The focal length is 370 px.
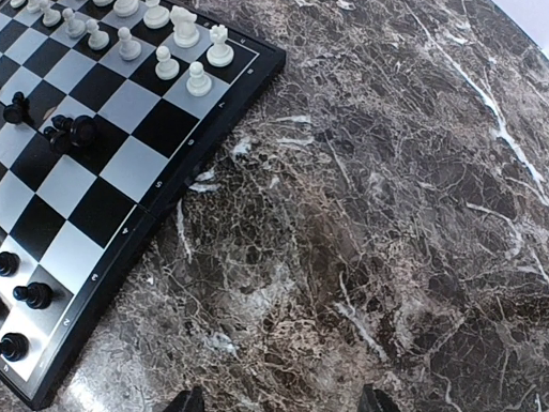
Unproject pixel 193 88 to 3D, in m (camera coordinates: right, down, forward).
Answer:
(-0.051, -0.074, 0.221)

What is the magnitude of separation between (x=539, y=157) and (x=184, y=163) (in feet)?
0.918

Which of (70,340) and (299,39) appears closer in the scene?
(70,340)

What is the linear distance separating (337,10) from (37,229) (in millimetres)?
278

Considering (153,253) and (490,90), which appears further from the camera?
(490,90)

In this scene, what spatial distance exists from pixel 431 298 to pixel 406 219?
53mm

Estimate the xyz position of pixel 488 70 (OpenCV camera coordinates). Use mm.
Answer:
(189, -123, 274)

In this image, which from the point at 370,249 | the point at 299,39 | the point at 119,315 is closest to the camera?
the point at 119,315

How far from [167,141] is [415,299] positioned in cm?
18.0

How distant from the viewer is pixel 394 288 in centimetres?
21.3

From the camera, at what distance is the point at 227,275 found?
0.209m

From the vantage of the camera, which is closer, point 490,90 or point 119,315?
point 119,315

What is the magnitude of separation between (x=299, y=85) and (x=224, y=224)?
4.42 inches

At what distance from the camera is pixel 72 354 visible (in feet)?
0.584

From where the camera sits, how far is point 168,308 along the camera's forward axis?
20.1cm

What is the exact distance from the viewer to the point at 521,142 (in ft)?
0.835

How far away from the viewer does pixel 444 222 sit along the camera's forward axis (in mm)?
229

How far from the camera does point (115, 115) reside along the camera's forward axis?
0.708 ft

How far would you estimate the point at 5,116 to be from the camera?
0.199 m

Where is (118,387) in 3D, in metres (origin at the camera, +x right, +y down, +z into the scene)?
(-0.092, 0.106, 0.184)

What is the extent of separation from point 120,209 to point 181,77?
0.094m

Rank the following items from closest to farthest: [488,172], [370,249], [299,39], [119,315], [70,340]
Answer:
[70,340] < [119,315] < [370,249] < [488,172] < [299,39]

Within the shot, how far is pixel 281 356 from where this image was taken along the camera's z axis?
0.197 metres
